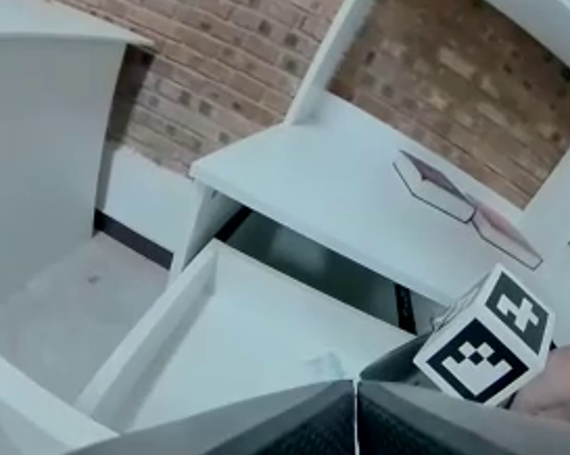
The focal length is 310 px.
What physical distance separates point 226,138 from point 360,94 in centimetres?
43.8

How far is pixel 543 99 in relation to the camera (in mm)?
690

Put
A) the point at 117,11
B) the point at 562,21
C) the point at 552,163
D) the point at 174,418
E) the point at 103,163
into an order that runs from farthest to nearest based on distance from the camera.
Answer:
the point at 103,163
the point at 117,11
the point at 552,163
the point at 562,21
the point at 174,418

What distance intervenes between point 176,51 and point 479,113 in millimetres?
937

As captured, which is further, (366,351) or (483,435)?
(366,351)

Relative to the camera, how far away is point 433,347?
0.190 metres

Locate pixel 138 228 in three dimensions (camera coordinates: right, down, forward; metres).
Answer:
(-0.556, 0.004, 1.190)

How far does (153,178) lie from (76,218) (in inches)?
11.71

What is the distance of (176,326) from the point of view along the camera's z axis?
1.242 ft

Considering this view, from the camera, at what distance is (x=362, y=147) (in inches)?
31.00

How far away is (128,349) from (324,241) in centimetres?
21.1

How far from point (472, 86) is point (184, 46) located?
868mm

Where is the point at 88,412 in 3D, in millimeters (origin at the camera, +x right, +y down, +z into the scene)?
(-153, 136, 209)

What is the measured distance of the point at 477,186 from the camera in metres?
0.798

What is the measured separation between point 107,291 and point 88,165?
40.9 centimetres

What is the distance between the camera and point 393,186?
597 millimetres

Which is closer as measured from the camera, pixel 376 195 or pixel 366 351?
pixel 366 351

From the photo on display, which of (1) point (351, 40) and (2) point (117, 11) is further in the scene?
(2) point (117, 11)

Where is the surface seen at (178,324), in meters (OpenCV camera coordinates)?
(-0.134, 0.119, 0.385)

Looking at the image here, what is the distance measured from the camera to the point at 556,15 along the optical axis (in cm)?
43.5

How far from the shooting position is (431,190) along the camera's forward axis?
0.604m

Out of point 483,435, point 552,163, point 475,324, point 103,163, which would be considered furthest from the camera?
point 103,163

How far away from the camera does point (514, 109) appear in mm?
731
